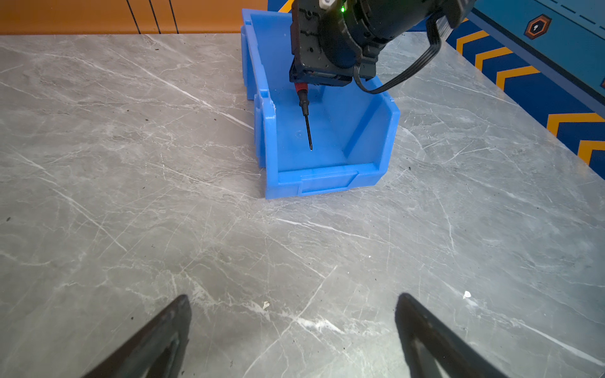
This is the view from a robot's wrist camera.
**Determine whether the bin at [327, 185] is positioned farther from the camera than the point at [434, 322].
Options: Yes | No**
Yes

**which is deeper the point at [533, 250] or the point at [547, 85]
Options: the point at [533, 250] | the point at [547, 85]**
the point at [547, 85]

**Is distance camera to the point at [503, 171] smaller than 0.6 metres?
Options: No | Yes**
Yes

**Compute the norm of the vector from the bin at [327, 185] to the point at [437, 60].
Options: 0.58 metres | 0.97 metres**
0.58 metres

